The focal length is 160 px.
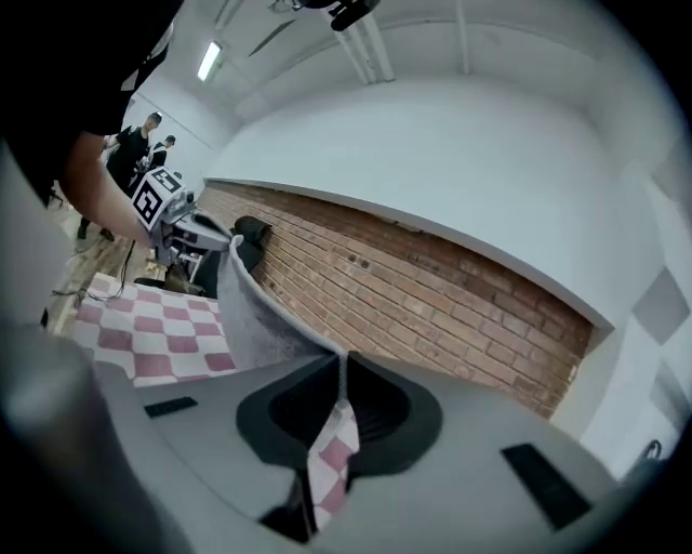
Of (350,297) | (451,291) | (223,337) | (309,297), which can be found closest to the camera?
(223,337)

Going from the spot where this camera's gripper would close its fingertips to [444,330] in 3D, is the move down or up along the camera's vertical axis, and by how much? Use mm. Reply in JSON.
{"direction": "down", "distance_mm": 160}

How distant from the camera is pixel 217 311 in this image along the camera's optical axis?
52.1cm

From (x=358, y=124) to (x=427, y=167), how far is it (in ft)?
2.039

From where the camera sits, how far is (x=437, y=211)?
51.3 centimetres

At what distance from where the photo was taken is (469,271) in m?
0.542

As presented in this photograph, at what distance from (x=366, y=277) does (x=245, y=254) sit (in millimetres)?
774

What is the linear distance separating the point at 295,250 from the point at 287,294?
263 millimetres

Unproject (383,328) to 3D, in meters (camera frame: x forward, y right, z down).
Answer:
(0.628, 0.142, 0.223)

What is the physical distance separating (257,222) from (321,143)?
27.16 inches

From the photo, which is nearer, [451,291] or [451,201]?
[451,201]

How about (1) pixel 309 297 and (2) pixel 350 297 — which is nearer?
(2) pixel 350 297

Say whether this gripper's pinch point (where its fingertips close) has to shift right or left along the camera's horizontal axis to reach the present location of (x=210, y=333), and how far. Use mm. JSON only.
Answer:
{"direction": "left", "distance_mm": 415}

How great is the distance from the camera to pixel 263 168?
1195 millimetres

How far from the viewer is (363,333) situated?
654 millimetres

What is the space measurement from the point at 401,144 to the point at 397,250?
1.731 feet

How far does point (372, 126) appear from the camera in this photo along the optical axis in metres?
0.770

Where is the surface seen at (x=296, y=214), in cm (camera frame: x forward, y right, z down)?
(101.1, -33.4, -38.1)

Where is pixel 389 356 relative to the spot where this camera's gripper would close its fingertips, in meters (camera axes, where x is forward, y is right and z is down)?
(0.482, 0.171, 0.275)

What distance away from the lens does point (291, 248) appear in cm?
95.1

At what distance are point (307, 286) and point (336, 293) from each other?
0.178 m

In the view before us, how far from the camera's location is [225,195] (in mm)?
1827

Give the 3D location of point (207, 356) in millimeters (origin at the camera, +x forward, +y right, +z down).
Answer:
(319, -367, 218)

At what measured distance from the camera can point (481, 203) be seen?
45.0 cm

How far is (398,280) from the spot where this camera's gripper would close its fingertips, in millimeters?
587

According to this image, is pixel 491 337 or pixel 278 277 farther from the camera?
pixel 278 277

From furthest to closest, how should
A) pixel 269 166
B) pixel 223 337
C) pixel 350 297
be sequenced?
pixel 269 166 > pixel 350 297 > pixel 223 337
